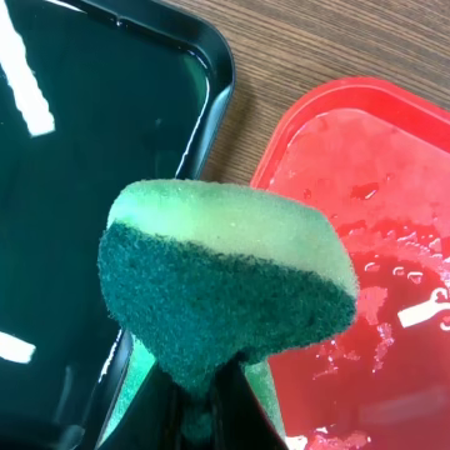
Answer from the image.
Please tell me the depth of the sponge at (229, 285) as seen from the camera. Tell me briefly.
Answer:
7.3 cm from the camera.
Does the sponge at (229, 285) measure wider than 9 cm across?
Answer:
Nope
